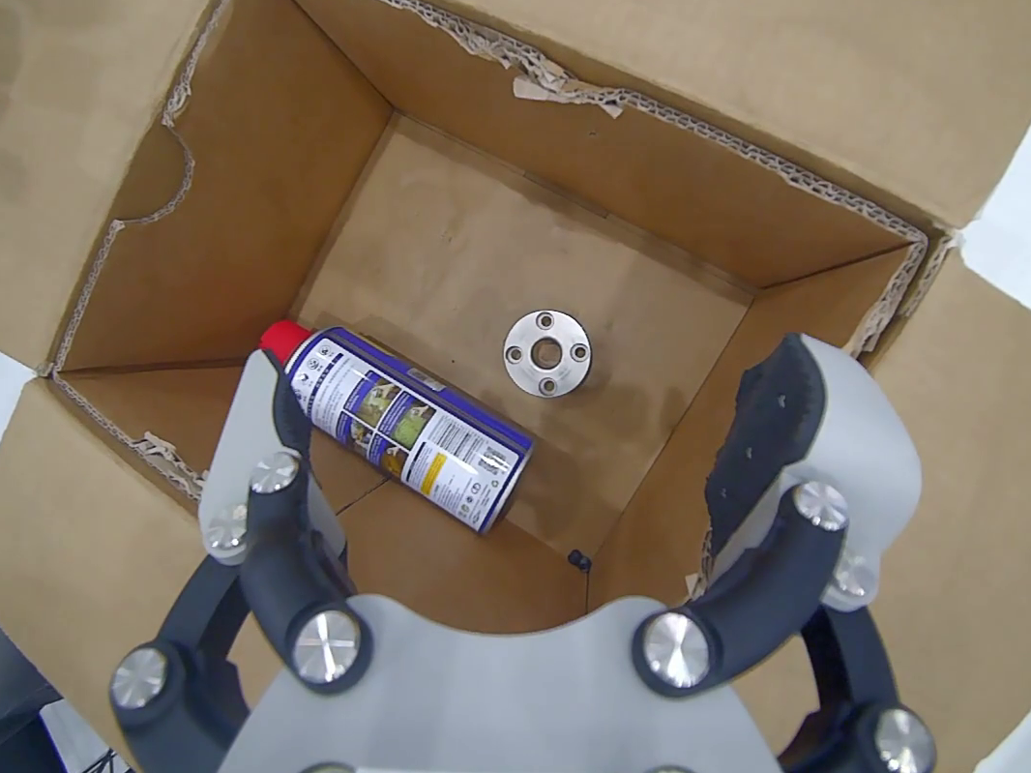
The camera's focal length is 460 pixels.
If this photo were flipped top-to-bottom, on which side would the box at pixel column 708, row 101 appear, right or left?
Right.

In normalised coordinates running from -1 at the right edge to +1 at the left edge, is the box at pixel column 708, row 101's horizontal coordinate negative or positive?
Negative.

